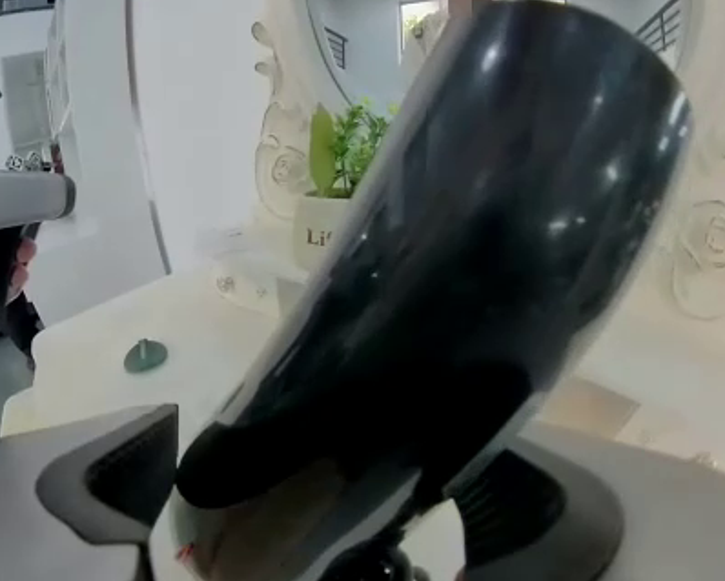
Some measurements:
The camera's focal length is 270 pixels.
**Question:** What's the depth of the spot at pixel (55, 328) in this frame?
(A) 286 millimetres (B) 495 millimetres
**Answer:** A

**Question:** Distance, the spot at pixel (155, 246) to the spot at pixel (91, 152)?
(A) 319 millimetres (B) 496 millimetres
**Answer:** B

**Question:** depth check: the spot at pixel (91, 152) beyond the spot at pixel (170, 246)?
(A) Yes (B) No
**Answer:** B

